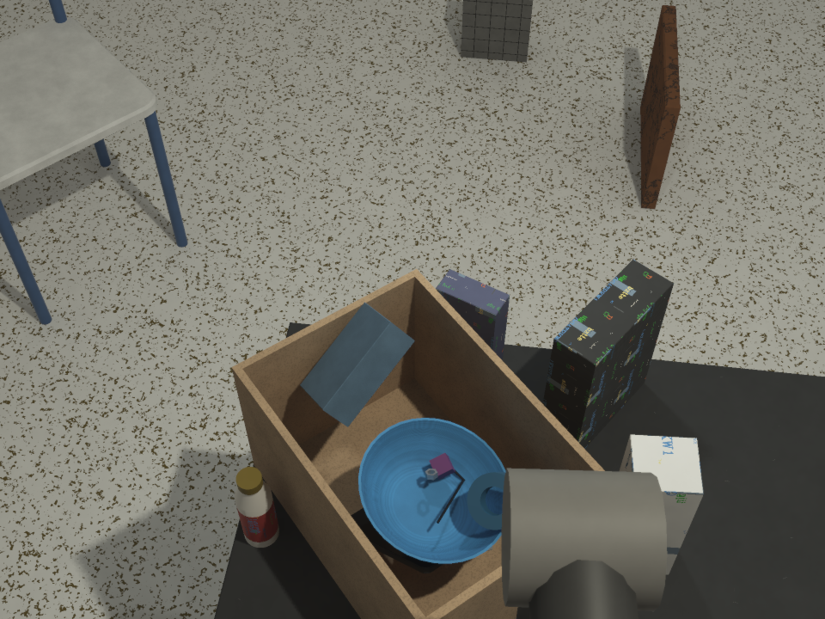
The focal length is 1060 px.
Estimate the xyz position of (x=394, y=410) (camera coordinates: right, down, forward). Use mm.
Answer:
(-25, 137, 1436)

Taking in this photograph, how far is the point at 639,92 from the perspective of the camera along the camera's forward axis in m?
3.03

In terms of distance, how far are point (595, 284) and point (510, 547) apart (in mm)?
1936

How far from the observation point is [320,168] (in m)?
2.83

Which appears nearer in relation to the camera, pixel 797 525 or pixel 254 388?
pixel 254 388

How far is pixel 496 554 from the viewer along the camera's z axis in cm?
130.4

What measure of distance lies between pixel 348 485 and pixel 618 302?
16.34 inches

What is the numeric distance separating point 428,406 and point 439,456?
0.700 ft

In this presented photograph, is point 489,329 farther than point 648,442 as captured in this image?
Yes

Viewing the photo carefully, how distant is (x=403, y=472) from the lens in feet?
4.08

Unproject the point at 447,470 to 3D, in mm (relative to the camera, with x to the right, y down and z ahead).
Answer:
(40, 186, 1224)

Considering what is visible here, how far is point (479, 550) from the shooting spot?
116.7 cm

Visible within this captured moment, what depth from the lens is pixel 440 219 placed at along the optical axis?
2.71 metres

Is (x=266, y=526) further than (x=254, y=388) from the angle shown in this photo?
Yes

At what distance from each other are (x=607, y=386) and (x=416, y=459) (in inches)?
10.18

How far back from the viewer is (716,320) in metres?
2.51

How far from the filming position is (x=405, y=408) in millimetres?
1438
